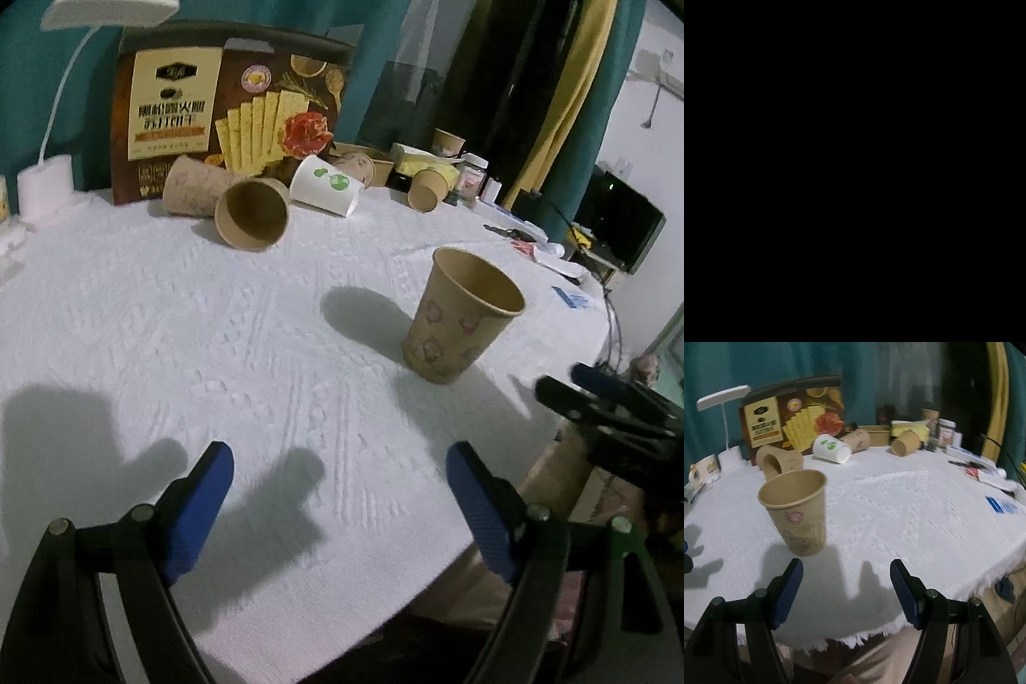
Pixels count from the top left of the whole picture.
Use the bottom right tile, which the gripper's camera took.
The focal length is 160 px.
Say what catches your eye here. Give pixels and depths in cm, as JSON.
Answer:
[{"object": "cracker box", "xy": [793, 421], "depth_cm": 40.4}, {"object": "brown paper cup", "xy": [797, 510], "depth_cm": 13.4}]

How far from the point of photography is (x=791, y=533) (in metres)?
0.155

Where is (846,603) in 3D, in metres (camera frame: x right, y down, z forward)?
(-0.008, 0.088, 0.139)

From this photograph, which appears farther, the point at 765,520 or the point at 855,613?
the point at 765,520

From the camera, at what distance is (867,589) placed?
0.151 metres

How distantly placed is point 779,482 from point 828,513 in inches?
3.78

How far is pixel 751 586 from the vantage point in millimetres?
145

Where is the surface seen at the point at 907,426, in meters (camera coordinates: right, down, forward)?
(0.172, -0.280, 0.451)

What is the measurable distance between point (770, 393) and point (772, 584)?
1.672ft

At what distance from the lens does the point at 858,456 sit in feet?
1.419

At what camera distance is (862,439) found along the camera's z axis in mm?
434

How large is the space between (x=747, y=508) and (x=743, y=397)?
37.7 cm

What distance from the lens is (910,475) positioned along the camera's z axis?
1.115ft

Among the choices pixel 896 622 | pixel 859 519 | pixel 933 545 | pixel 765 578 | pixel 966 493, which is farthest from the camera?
pixel 966 493

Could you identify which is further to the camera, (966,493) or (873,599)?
(966,493)

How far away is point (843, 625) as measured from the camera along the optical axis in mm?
122

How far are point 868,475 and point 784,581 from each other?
0.966ft

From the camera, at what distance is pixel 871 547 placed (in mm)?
193
